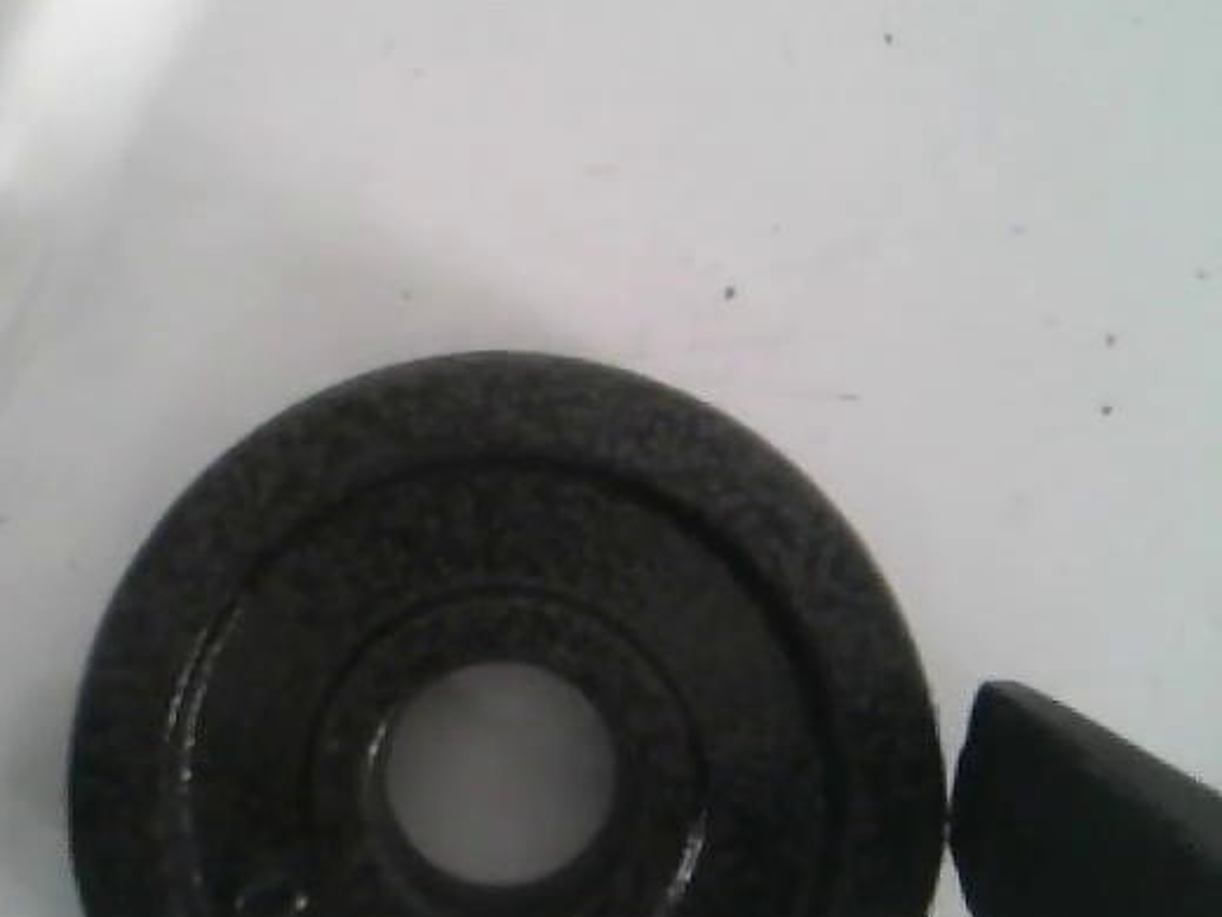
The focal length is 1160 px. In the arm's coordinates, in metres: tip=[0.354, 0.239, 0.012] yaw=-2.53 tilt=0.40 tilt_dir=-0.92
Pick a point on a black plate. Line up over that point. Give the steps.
Black plate: pixel (506, 744)
Spot straight below the gripper: (461, 756)
Offset right in the image: about 0.006 m
Offset up in the image: about 0.001 m
Image right, in the arm's axes = (cos(yaw), sin(yaw)) = (cos(-2.53), sin(-2.53)) = (-0.819, -0.574)
Image up, in the arm's axes = (-sin(yaw), cos(yaw)) = (0.574, -0.819)
Move = offset right * image right + offset up * image up = 0.006 * (-0.819, -0.574) + 0.001 * (0.574, -0.819) = (-0.004, -0.004) m
Target = tip + move = (0.354, 0.239) + (-0.004, -0.004) = (0.350, 0.235) m
Distance to move = sqrt((-0.004)^2 + (-0.004)^2) = 0.006 m
Lined up to begin with (within 0.02 m)? 0.006 < 0.02, so yes
